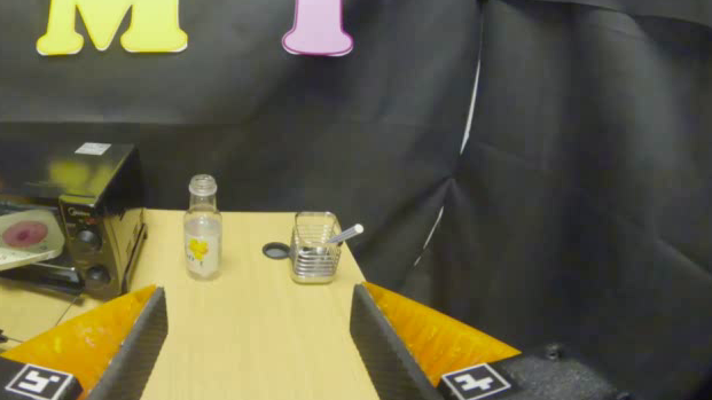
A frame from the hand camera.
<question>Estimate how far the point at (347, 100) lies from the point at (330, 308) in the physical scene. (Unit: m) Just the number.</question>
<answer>0.530</answer>
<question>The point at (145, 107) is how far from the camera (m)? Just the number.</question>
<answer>0.677</answer>
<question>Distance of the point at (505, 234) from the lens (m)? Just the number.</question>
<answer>0.857</answer>
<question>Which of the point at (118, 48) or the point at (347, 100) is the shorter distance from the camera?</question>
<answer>point at (118, 48)</answer>
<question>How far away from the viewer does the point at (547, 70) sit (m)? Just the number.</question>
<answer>0.698</answer>
